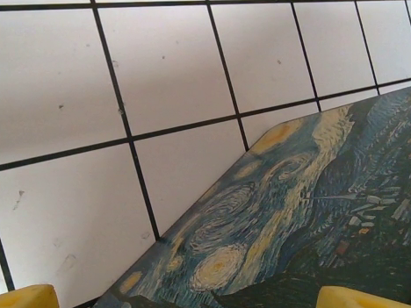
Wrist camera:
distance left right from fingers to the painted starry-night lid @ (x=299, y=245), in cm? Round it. 5 cm to the right.
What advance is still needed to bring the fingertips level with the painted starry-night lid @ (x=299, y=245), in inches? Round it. Approximately 2 in.
